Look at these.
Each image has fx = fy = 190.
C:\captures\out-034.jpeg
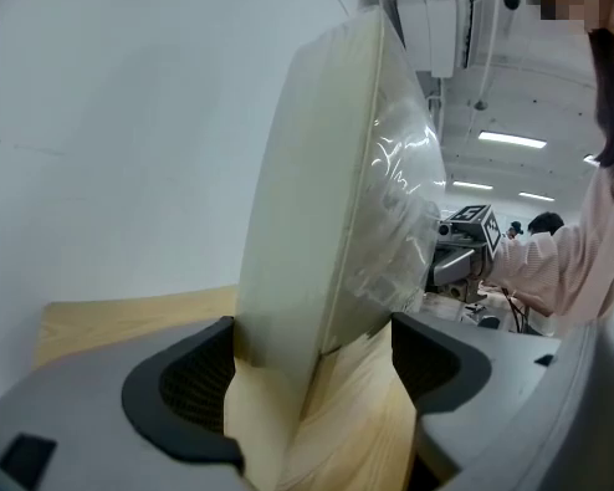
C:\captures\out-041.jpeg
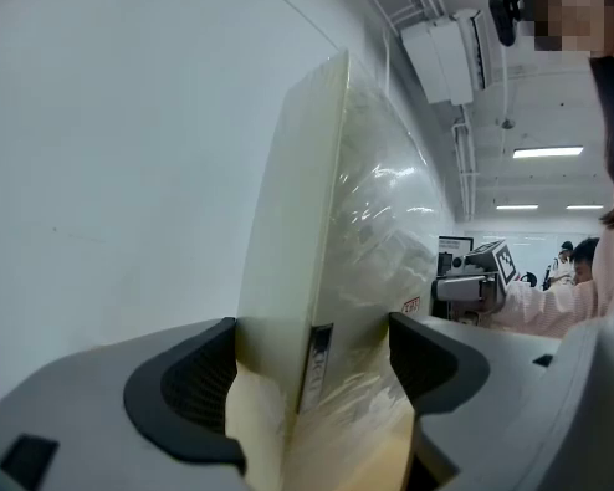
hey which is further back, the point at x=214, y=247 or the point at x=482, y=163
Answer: the point at x=482, y=163
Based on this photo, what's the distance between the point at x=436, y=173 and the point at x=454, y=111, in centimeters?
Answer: 108.0 cm
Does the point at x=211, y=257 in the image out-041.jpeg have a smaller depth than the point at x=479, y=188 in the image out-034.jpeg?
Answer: yes
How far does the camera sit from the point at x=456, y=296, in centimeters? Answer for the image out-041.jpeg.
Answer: 20.1 cm
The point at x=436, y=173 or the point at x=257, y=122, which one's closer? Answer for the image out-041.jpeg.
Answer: the point at x=257, y=122
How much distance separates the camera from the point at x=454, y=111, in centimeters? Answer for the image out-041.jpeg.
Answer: 200.2 cm
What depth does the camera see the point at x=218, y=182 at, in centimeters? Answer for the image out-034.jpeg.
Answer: 41.1 cm
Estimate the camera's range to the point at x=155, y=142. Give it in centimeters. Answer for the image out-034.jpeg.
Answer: 27.2 cm
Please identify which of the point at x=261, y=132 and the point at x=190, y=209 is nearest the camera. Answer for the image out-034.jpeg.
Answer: the point at x=190, y=209
